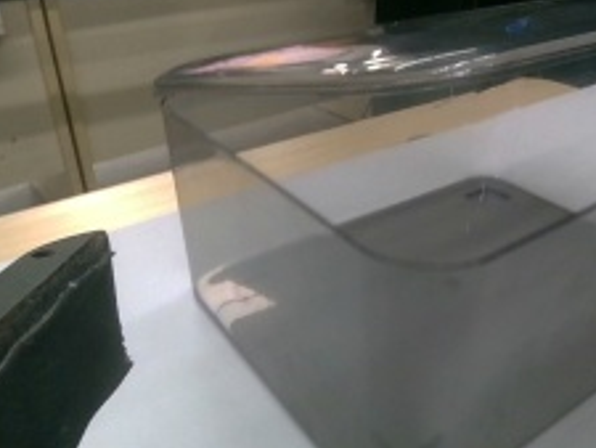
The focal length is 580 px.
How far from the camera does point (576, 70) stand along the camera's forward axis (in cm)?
31.2

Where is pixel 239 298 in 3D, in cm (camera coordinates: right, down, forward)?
(-2.2, 2.9, 22.5)

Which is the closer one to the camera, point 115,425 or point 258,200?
point 258,200

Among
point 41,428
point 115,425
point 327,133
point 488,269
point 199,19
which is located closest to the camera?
point 41,428

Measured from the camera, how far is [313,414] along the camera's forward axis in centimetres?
19.8

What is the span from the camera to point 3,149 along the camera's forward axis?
1.322m

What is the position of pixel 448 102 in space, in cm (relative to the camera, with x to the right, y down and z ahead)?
(9.2, -7.4, 34.5)

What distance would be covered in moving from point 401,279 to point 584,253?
0.062 meters

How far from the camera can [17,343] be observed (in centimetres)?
6.8

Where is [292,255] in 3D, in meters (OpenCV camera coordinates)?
(-0.001, 0.010, 0.174)

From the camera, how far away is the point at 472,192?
36.7 centimetres

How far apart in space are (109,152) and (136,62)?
241mm

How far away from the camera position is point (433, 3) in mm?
1388

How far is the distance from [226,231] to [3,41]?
1243mm

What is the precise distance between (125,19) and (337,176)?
4.030 feet

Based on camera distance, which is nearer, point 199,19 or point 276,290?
point 276,290

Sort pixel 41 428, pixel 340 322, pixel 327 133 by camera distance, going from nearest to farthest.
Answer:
pixel 41 428 < pixel 340 322 < pixel 327 133

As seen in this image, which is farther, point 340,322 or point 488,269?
point 340,322

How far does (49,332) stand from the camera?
74 mm

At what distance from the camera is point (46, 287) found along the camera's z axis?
2.99 inches

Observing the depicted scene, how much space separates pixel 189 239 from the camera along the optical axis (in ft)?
0.837

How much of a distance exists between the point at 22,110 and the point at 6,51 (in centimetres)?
13.3

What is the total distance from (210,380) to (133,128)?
4.493ft
